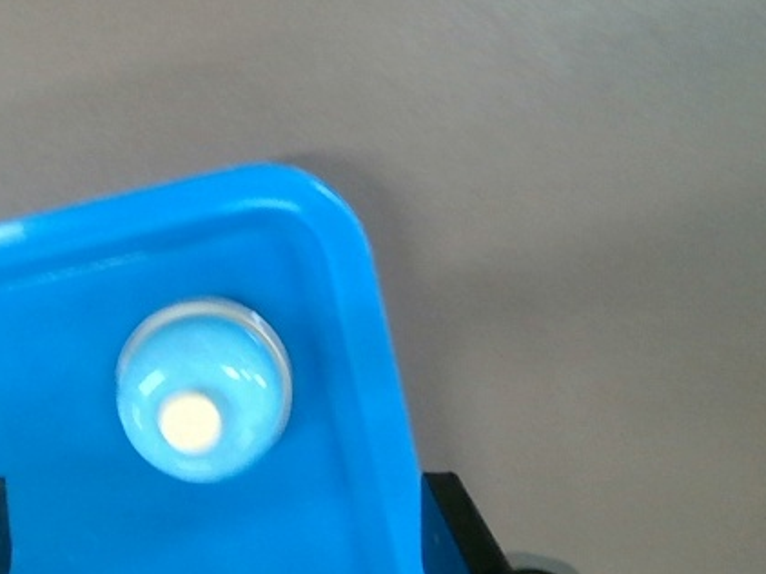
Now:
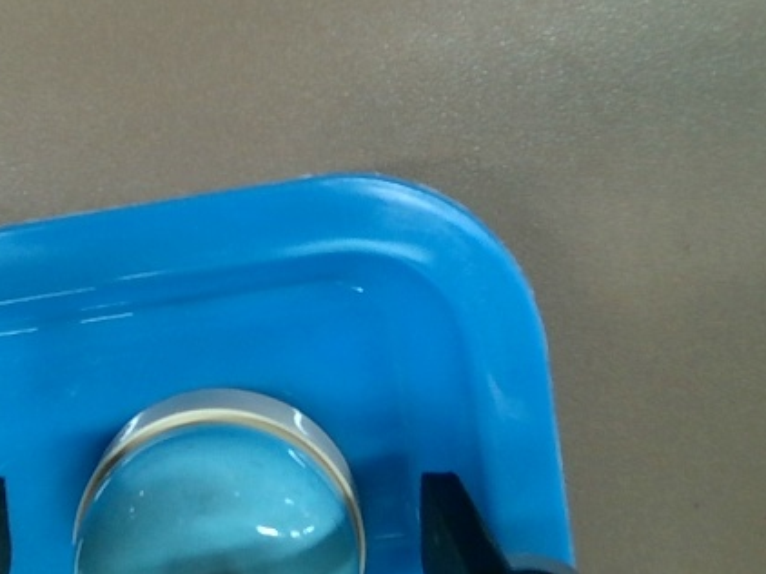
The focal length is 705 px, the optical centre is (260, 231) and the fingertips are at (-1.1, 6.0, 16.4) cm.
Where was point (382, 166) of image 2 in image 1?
[273, 158]
